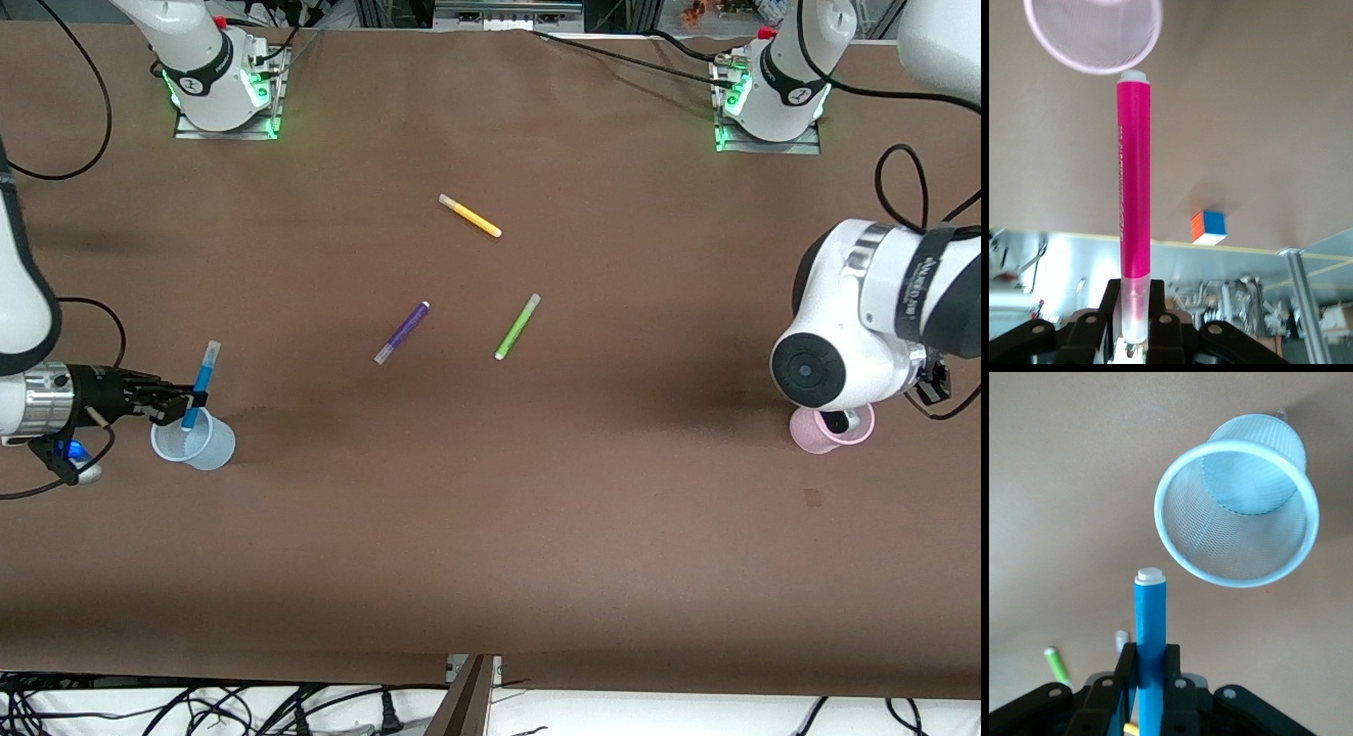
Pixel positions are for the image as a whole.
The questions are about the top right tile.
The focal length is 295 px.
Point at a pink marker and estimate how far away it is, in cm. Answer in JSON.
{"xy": [1134, 190], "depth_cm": 12.5}
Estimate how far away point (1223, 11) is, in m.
0.288
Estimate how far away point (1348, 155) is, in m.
0.513
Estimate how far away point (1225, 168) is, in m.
0.537
